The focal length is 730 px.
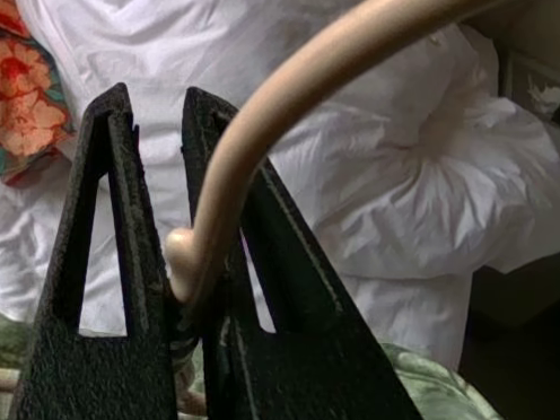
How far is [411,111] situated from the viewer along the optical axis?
3.422ft

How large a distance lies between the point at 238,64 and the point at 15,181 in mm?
332

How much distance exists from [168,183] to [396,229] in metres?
0.312

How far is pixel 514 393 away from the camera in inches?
75.90

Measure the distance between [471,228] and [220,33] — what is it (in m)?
0.452

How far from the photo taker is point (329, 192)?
97.5 centimetres

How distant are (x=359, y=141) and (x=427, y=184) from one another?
0.467ft

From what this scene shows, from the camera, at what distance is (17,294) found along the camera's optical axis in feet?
2.745

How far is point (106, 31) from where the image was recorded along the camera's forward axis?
0.912 meters

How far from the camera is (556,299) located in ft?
6.019

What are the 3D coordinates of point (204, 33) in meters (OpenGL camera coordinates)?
(-0.091, 0.217, -0.885)

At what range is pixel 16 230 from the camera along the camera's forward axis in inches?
34.92

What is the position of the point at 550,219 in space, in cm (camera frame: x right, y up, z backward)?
(39.4, -1.0, -122.3)

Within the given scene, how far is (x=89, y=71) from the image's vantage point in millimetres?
908

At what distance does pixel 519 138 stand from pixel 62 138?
2.363 ft

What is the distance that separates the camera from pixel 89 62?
2.985ft

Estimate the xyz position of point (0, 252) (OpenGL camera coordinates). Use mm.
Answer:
(-342, -55, -859)
